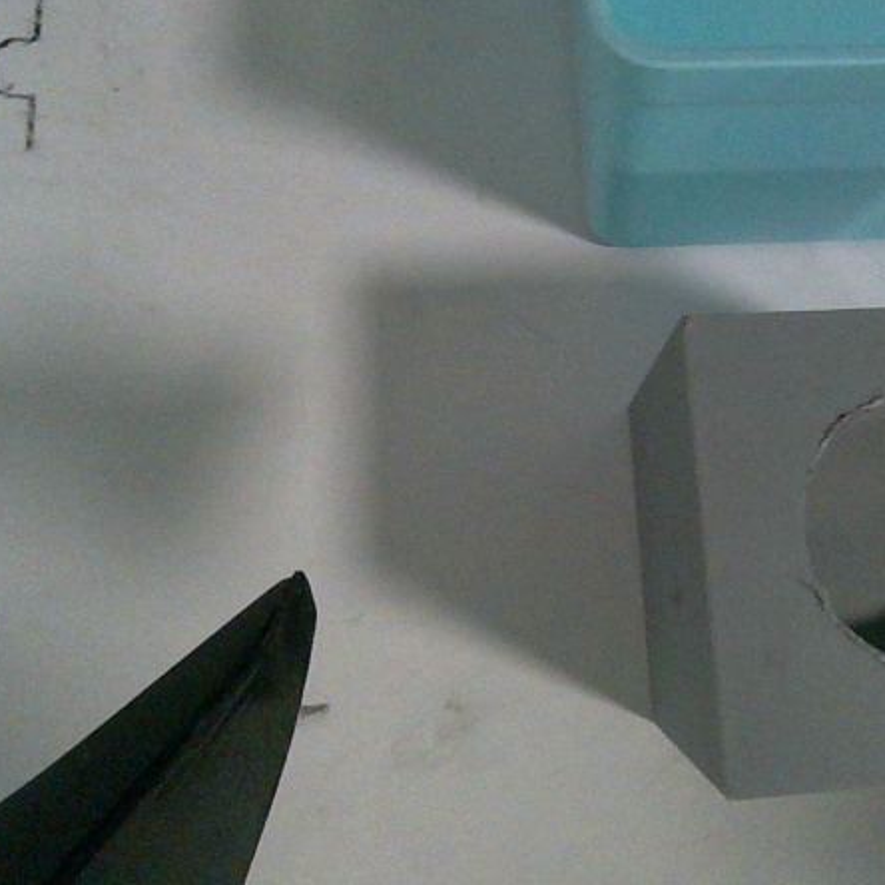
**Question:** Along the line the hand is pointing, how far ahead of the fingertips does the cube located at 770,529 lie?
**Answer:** Approx. 4.1 cm.

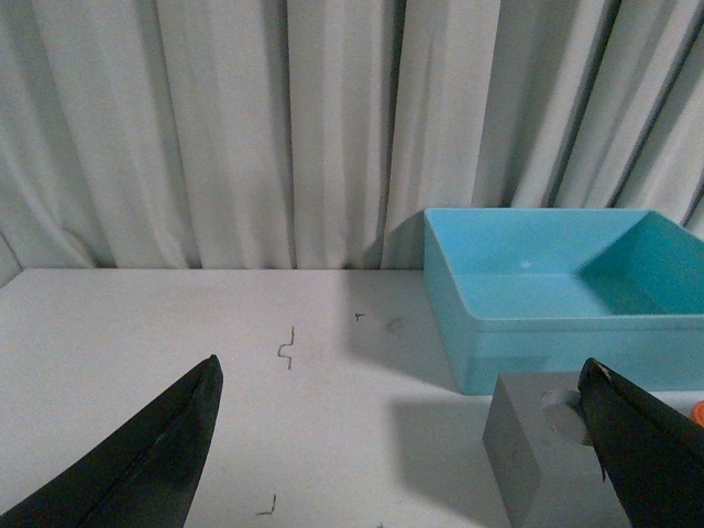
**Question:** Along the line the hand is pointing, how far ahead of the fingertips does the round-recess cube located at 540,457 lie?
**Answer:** Approx. 10.6 cm.

